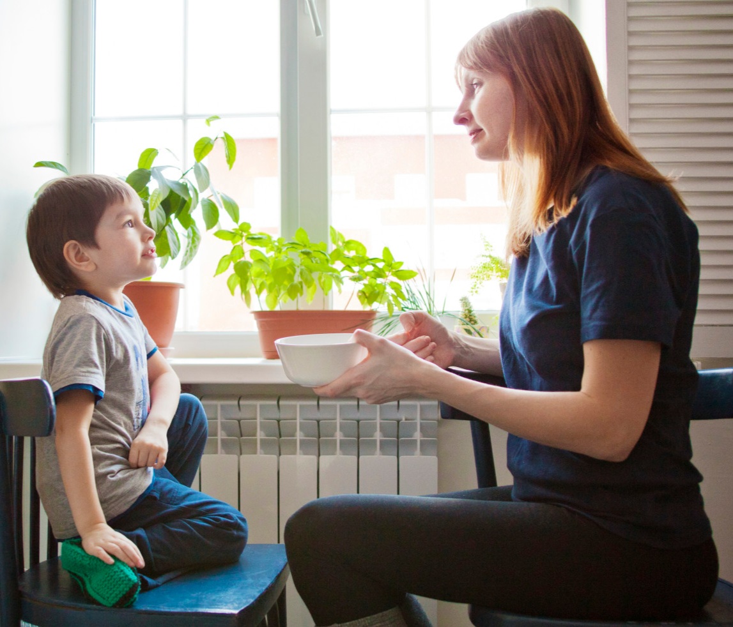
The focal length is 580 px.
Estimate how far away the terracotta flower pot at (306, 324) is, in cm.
156.3
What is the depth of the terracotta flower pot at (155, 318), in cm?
157.2
